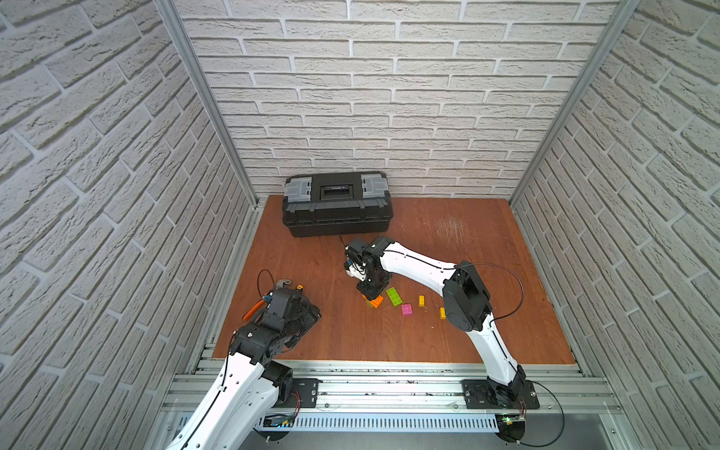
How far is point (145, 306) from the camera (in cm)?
66.7
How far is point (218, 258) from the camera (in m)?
1.00
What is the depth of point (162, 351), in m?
0.73
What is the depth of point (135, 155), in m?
0.63
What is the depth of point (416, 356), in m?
0.82
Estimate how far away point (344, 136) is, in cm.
102.4
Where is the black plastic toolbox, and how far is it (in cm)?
(333, 205), 97.9 cm
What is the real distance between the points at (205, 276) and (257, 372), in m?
0.54
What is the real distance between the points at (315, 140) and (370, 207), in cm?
34.0
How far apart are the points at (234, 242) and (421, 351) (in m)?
0.83
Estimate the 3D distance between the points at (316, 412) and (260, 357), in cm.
35.2
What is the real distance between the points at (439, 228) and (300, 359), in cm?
70.9
